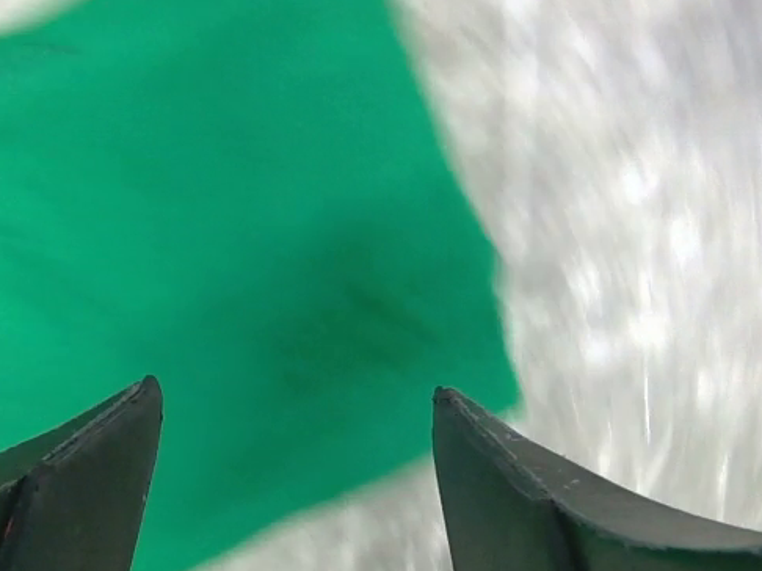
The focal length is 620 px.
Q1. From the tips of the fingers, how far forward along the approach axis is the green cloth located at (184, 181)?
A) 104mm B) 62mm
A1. A

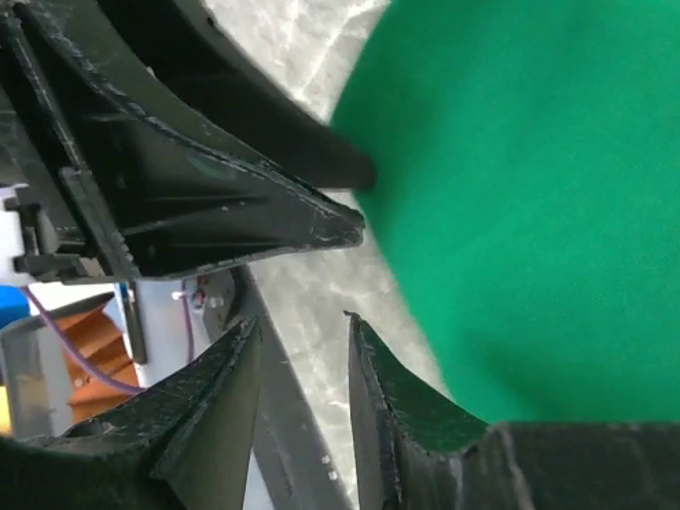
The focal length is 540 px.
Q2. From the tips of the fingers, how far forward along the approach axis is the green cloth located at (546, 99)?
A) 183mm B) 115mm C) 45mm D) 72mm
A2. D

